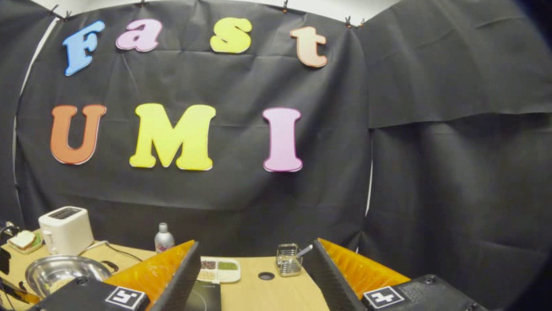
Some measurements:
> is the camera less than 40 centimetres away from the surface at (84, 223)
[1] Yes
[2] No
2
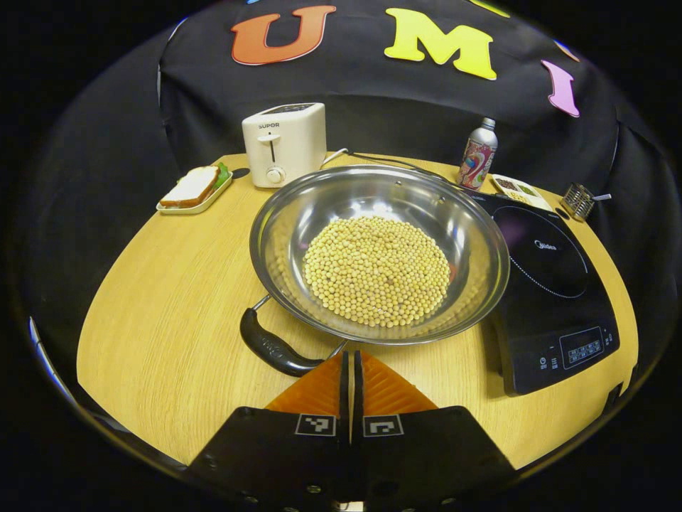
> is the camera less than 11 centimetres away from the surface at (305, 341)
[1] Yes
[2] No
2
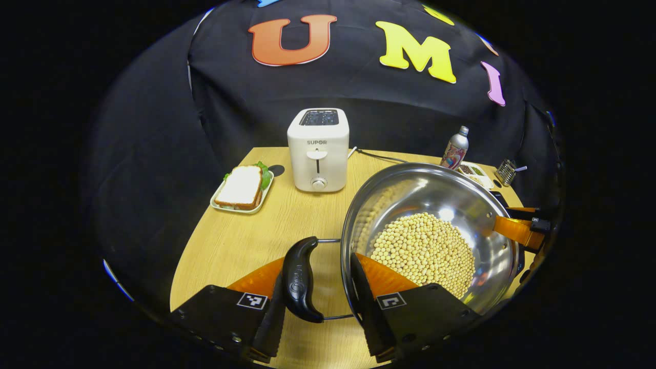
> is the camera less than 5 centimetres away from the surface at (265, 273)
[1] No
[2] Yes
1
